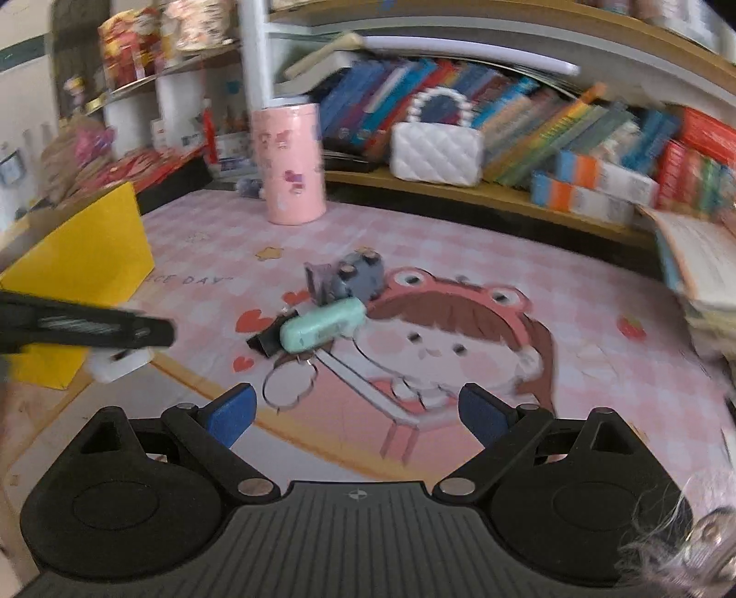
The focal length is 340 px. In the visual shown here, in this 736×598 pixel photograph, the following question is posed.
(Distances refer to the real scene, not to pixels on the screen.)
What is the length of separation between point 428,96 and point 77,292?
49.8 cm

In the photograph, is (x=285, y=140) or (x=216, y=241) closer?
(x=285, y=140)

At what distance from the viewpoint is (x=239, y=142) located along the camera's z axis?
75.6 centimetres

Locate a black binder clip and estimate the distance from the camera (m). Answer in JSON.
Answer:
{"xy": [269, 341], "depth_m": 0.258}

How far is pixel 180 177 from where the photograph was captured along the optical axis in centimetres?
62.6

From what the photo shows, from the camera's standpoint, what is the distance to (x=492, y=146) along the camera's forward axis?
1.438 ft

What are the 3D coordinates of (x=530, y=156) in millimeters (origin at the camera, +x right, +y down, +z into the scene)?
(254, -215, 416)

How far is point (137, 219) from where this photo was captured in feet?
1.125

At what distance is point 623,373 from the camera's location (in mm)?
217

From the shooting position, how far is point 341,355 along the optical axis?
25.7cm

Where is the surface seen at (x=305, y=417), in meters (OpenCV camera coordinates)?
(-0.032, 0.072, 0.211)

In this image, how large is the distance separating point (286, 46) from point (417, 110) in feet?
0.993

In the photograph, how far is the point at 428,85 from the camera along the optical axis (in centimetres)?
44.0

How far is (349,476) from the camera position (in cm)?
17.8

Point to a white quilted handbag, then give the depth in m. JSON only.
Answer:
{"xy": [435, 147], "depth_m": 0.432}

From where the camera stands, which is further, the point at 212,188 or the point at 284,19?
the point at 212,188

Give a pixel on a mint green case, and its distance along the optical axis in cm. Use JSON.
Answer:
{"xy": [322, 324], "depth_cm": 25.2}

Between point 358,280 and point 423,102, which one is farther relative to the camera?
point 423,102

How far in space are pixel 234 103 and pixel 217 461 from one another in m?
1.060

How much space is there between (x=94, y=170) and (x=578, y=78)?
1260 mm
